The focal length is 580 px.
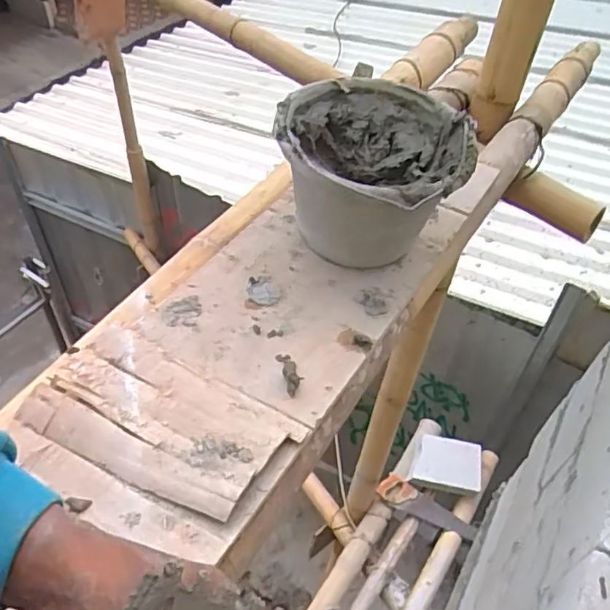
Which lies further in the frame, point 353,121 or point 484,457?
point 484,457

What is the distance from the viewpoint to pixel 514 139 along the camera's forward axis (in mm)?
991

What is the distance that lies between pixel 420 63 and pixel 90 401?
3.288 ft

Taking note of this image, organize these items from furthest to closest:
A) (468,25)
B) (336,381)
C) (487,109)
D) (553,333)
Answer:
(553,333)
(468,25)
(487,109)
(336,381)

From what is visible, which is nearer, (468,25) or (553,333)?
(468,25)

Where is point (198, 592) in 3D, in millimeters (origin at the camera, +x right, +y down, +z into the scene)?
(-48, 129, 262)

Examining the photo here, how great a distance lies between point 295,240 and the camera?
790 mm

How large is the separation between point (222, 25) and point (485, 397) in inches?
74.86

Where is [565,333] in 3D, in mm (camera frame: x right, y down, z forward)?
(931, 103, 2089)

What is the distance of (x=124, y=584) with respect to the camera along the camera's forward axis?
269mm

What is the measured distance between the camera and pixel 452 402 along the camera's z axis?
2750 millimetres

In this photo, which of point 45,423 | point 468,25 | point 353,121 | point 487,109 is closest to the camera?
point 45,423

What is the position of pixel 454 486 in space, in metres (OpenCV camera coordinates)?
(0.572, 0.696, 2.239)

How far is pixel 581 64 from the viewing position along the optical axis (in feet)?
4.01

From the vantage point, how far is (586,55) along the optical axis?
1.26m

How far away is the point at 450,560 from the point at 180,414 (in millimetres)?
1884

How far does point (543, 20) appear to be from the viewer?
1000mm

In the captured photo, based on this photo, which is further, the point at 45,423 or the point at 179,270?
the point at 179,270

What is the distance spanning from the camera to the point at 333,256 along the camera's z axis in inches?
29.51

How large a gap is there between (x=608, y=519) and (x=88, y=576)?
0.60 meters

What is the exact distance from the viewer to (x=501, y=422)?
2549 millimetres

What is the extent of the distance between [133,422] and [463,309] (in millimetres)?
2001

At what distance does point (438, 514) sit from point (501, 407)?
581mm
